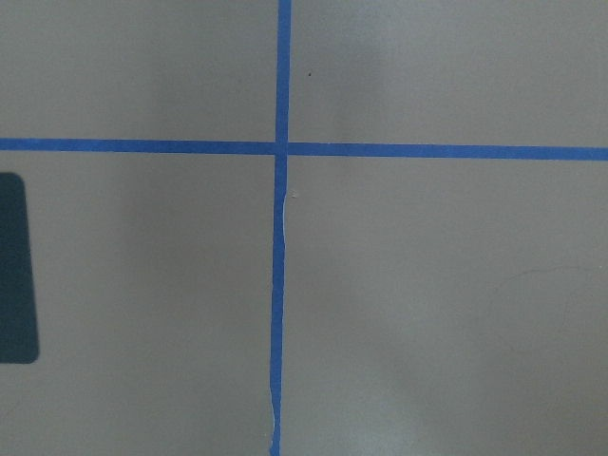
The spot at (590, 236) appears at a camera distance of 34.9 cm.
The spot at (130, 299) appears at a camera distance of 37.0 cm.
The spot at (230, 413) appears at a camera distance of 38.0 cm.
